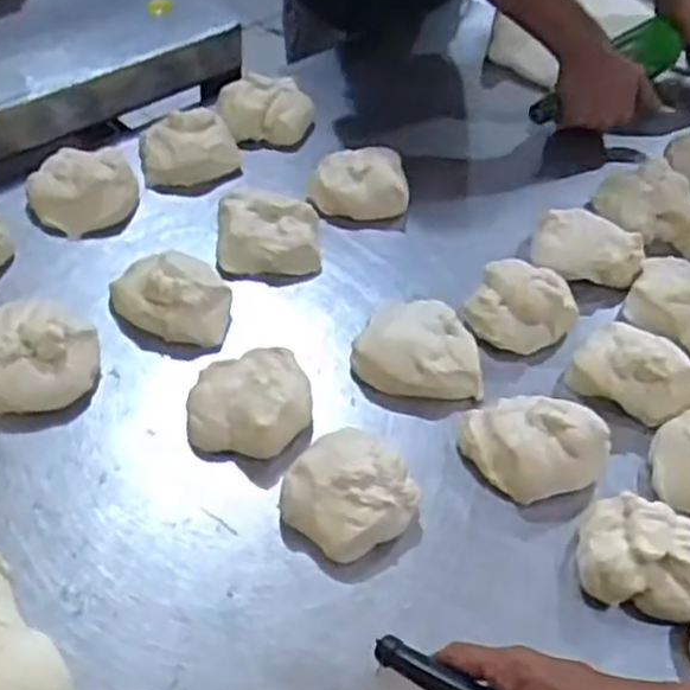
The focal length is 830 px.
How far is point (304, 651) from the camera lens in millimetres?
605

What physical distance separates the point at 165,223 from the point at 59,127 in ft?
0.733

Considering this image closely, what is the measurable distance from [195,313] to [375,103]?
445 millimetres

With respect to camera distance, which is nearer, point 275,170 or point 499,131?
point 275,170

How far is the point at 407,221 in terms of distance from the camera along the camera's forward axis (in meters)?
0.908

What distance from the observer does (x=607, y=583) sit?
0.629 meters

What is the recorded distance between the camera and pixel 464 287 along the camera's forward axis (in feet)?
2.844

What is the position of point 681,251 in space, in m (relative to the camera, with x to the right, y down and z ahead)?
(0.368, -0.102, 0.922)

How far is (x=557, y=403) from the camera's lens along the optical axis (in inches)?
27.93

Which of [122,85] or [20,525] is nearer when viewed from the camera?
[20,525]

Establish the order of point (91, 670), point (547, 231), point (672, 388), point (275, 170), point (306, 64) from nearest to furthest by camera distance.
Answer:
point (91, 670)
point (672, 388)
point (547, 231)
point (275, 170)
point (306, 64)

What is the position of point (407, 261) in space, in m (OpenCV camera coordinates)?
(0.064, -0.087, 0.869)

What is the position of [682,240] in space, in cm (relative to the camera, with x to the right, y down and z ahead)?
(37.1, -11.6, 92.7)

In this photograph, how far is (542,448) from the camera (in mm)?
689

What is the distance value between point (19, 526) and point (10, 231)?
0.346 meters

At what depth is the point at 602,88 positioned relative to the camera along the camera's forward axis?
1034mm

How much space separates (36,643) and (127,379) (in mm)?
258

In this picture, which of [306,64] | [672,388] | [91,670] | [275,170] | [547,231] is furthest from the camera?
[306,64]

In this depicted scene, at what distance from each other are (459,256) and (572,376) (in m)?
0.186

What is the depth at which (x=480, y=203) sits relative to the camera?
37.61 inches

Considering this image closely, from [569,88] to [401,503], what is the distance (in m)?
0.610

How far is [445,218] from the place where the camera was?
0.919 m

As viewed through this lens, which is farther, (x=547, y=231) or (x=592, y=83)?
(x=592, y=83)
